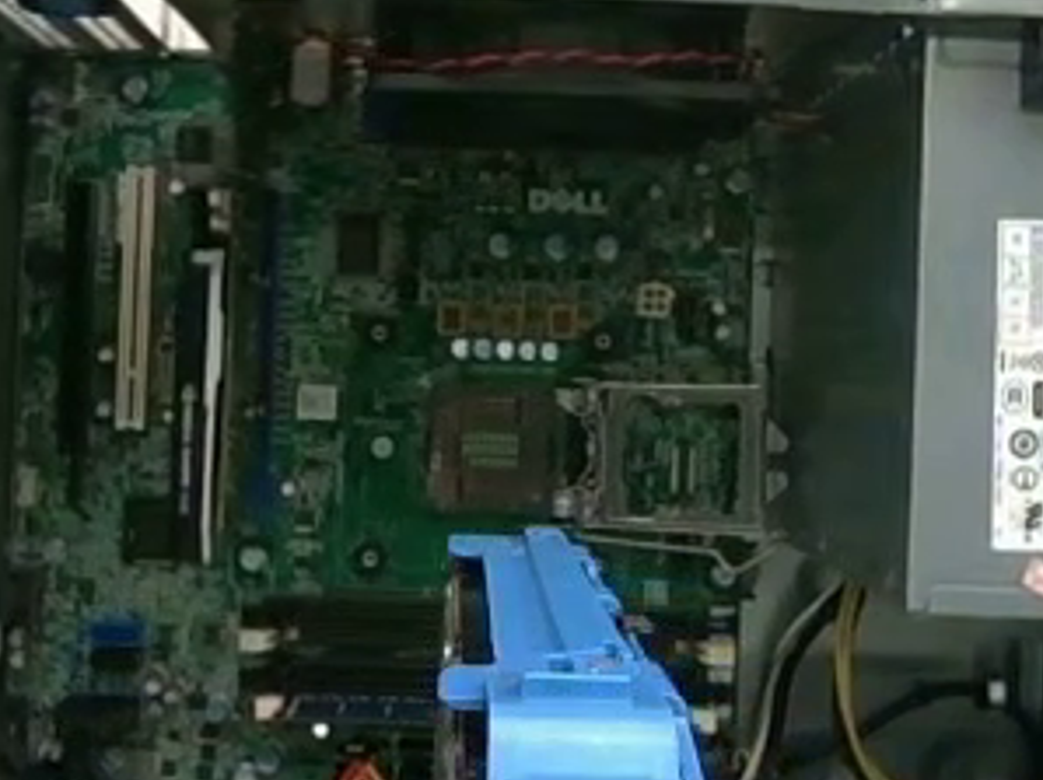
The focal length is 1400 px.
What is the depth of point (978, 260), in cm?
32.5
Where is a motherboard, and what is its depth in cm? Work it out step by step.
Location: (323, 348)
Opposite edges: (20, 404), (765, 435)
Span in pixels = √((765 − 20)² + (435 − 404)²) = 746 px
Actual span ≈ 24.5 cm
Distance from the camera = focal length × actual span / span in pixels = 1400 × 24.5 / 746 = 46.0 cm
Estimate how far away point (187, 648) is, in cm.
46.0
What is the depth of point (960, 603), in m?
0.32
